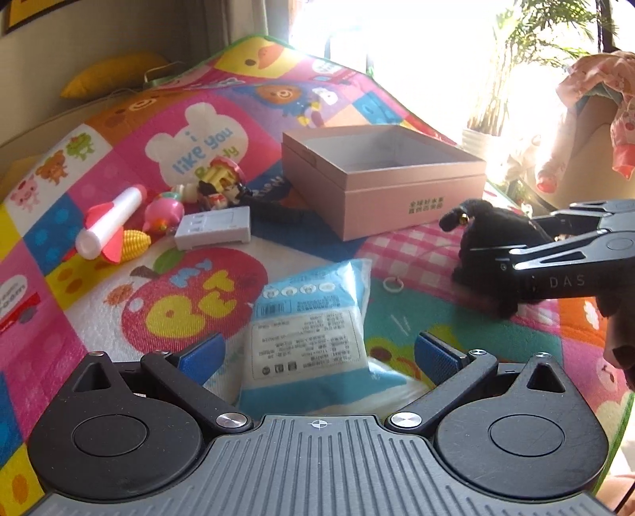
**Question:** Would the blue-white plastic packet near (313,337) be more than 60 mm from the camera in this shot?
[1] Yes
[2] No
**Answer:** [1] Yes

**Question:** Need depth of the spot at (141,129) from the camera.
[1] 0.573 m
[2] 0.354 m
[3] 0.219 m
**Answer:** [2] 0.354 m

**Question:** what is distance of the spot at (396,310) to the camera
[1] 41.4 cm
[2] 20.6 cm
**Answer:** [2] 20.6 cm

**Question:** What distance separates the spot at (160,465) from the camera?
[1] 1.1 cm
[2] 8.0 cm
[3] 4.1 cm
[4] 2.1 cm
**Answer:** [3] 4.1 cm

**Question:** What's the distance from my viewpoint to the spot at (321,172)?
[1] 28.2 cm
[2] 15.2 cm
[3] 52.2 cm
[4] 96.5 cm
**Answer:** [1] 28.2 cm

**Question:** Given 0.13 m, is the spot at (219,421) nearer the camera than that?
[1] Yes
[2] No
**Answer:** [1] Yes

